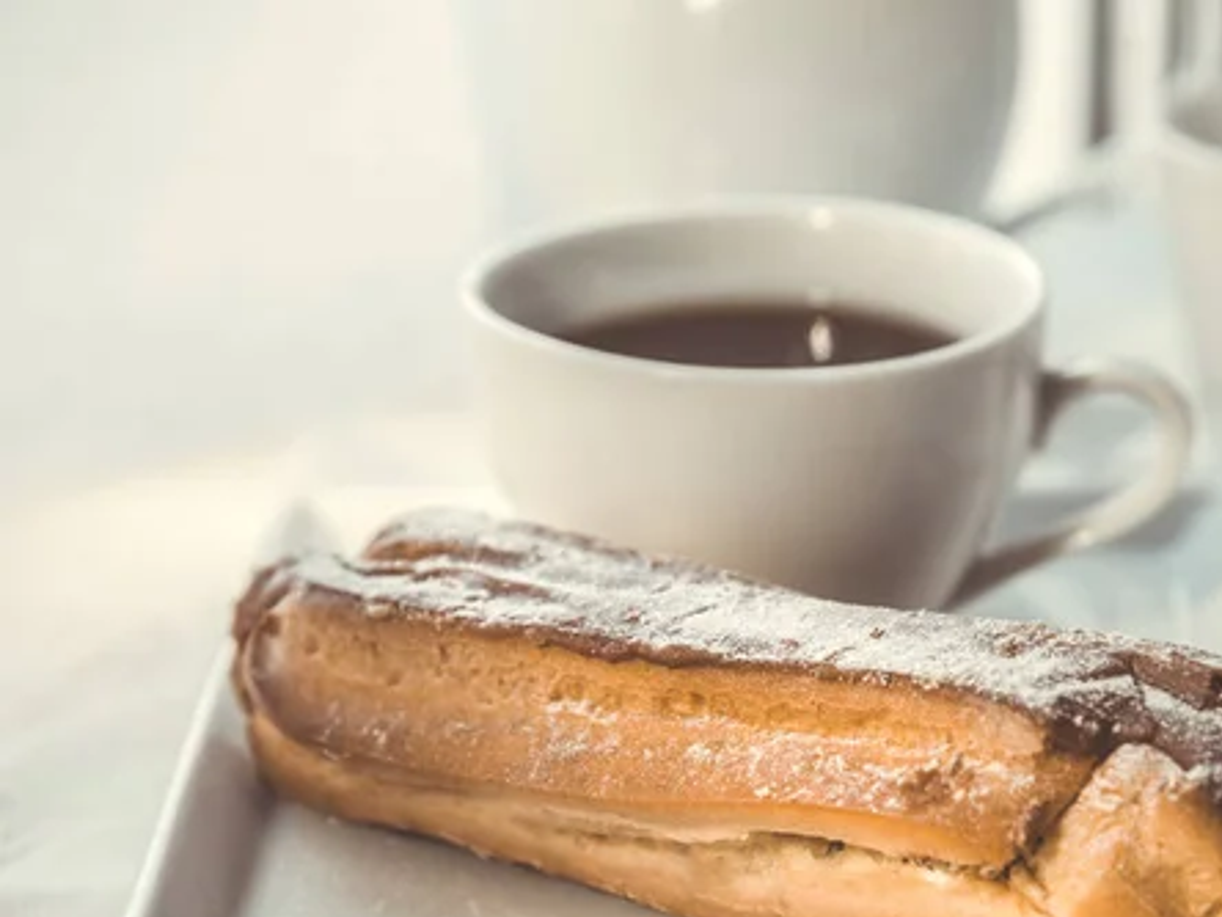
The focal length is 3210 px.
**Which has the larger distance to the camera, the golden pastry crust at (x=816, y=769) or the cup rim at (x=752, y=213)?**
That would be the cup rim.

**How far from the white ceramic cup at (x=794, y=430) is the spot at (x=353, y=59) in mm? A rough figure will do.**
Estimated: 166 mm.

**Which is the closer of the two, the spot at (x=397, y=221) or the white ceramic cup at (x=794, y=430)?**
The white ceramic cup at (x=794, y=430).

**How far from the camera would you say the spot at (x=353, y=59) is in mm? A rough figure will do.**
It's 573 mm away.

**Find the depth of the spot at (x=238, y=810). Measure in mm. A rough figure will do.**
Maybe 417 mm.

